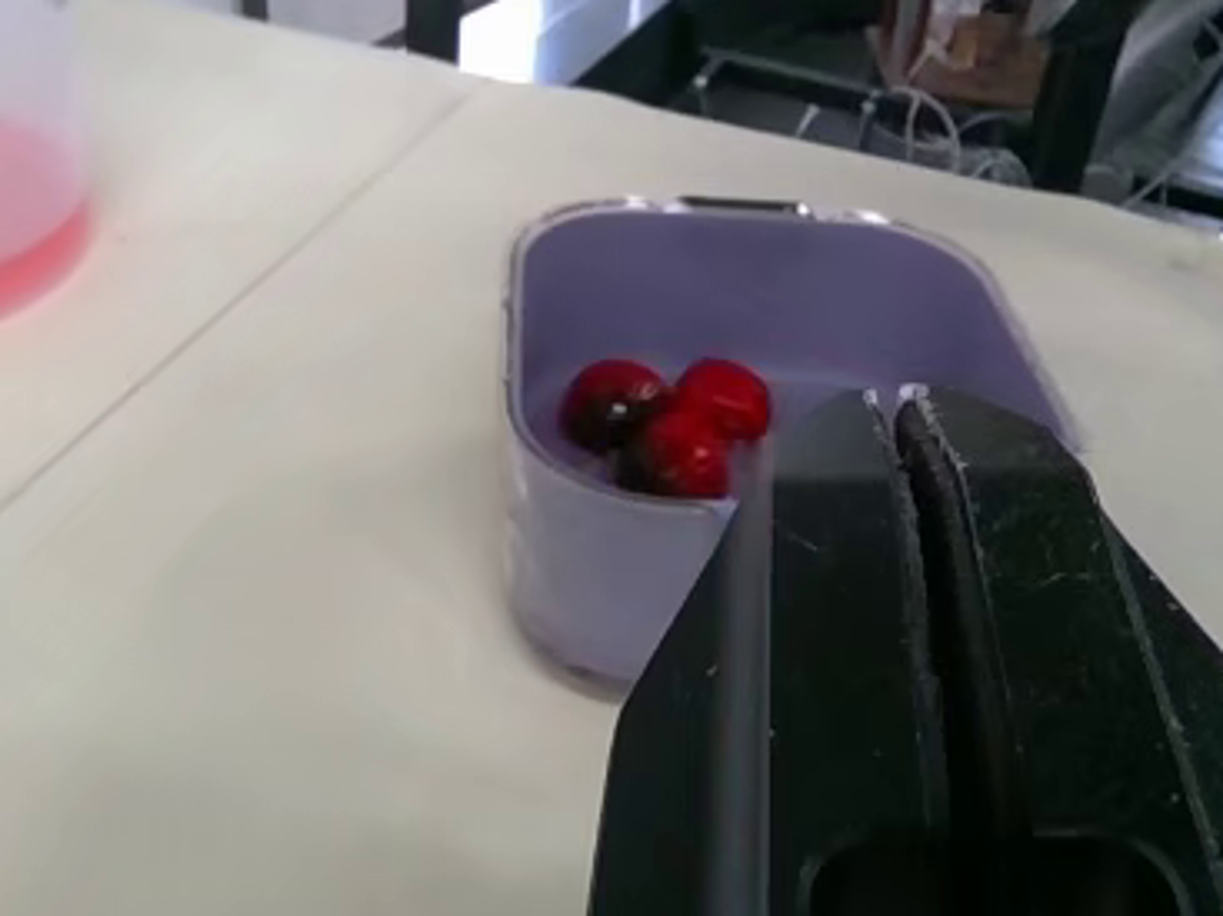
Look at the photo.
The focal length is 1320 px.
The cherry @ column 614, row 398 appears at a camera distance of 38.1 centimetres.
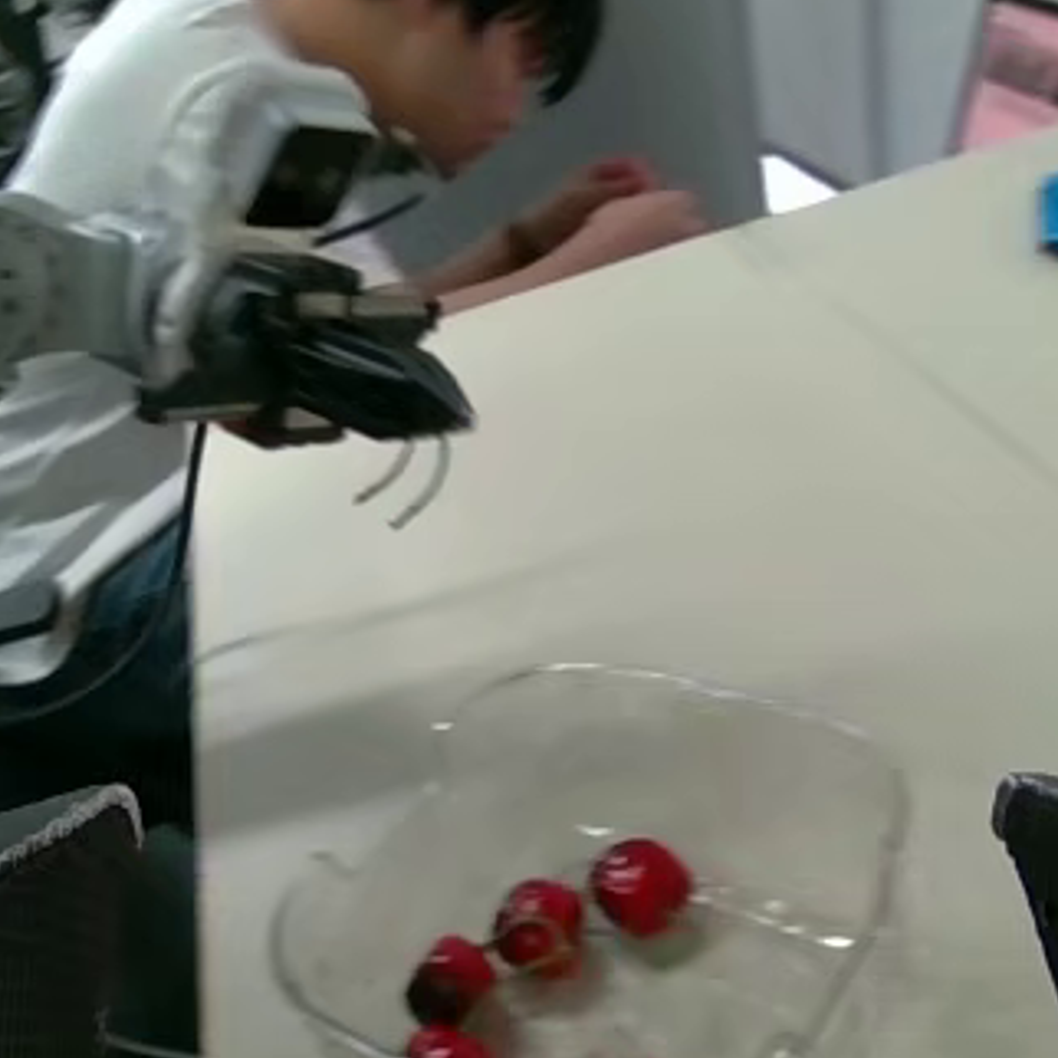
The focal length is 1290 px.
The red cherry @ column 642, row 882 appears at a camera distance of 40.4 centimetres.
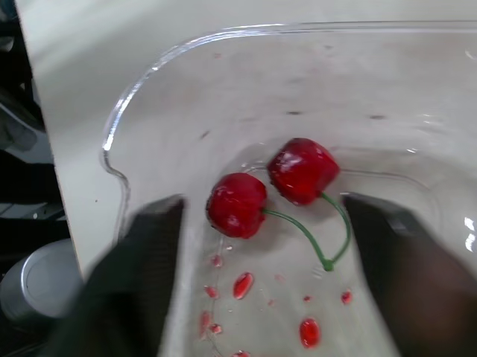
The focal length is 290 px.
The glossy red cherry @ column 303, row 167 appears at a camera distance of 12.9 centimetres.
